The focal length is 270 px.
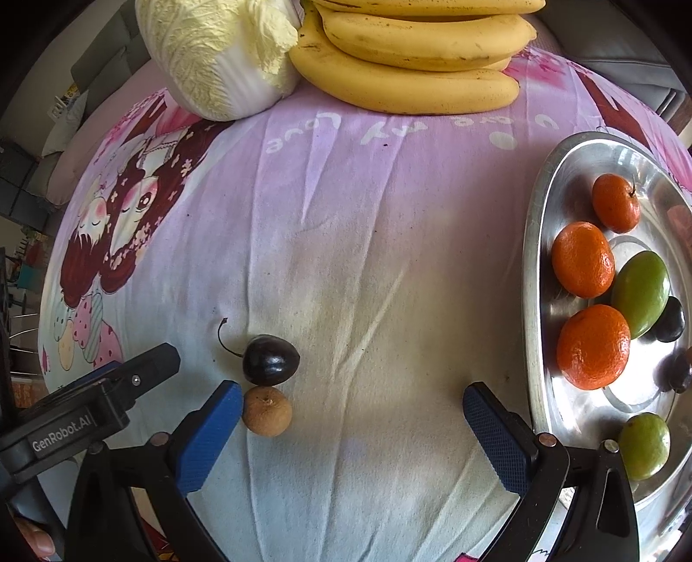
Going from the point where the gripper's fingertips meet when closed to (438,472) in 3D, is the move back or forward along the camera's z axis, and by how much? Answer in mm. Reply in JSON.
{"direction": "back", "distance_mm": 25}

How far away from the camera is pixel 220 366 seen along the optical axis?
137 millimetres

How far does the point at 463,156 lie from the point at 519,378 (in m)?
0.126

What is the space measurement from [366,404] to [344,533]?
0.080m

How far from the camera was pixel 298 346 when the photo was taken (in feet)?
0.429

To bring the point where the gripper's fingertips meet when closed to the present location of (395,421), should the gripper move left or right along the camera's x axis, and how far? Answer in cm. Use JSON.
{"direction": "right", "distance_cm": 2.0}

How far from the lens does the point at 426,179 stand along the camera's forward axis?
131 mm

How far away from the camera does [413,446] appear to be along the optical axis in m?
0.109

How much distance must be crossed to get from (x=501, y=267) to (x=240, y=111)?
218mm

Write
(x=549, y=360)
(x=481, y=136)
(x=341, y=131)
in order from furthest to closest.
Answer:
(x=341, y=131), (x=481, y=136), (x=549, y=360)

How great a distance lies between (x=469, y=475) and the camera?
10.0cm

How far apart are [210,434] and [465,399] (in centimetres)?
10.3

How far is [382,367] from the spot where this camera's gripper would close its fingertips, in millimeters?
18

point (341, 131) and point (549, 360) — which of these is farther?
point (341, 131)

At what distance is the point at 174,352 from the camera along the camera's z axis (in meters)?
0.128

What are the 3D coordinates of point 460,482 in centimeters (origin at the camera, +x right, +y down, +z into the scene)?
(5.3, 8.6, 10.0)

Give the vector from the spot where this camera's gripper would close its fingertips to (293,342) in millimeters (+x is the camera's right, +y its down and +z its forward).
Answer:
(-30, -18, 2)

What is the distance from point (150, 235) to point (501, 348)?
26.0cm

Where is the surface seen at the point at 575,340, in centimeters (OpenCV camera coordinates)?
(9.7, 1.5, 8.4)

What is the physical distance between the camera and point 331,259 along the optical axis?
13.5 cm

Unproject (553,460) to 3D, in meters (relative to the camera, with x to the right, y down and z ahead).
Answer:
(0.059, 0.045, 0.050)

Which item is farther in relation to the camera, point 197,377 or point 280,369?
point 197,377

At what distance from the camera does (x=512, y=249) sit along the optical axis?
0.379 feet

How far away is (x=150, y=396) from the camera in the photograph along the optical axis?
145 millimetres

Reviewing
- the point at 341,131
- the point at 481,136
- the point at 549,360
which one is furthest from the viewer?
the point at 341,131

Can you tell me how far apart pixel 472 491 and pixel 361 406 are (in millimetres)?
75

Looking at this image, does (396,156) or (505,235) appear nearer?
(505,235)
